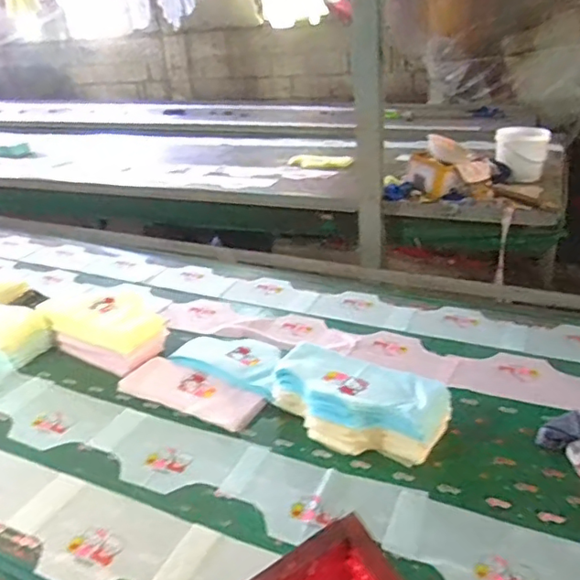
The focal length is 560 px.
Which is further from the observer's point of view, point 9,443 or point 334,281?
point 334,281

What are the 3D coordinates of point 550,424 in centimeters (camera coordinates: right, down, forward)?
(49.2, 25.5, 105.7)

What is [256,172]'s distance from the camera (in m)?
2.847

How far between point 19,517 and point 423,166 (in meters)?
1.836

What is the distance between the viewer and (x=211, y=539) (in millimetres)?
863

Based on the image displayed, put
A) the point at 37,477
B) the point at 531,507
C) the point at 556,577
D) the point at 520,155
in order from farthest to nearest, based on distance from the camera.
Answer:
the point at 520,155 → the point at 37,477 → the point at 531,507 → the point at 556,577

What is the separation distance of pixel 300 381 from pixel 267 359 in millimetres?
244

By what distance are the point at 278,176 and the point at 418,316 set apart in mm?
1506

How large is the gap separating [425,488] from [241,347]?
0.547 meters

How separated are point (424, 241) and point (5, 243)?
1.659m

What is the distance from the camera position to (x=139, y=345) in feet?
4.304

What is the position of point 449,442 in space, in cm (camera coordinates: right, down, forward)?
(29.4, 28.1, 103.1)

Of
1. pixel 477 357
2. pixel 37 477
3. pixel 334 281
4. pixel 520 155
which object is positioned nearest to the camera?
pixel 37 477

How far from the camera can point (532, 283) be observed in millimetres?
2118

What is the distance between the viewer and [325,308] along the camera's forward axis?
5.049 ft

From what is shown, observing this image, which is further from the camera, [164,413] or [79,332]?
[79,332]

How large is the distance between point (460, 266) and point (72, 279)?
1457 millimetres

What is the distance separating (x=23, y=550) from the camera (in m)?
0.861

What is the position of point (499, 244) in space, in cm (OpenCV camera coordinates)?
(77.7, -16.7, 206.7)

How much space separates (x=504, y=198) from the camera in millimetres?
2169

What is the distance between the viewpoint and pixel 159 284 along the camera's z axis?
1748 mm

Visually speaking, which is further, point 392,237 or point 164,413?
point 392,237

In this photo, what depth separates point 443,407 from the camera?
1.017 meters
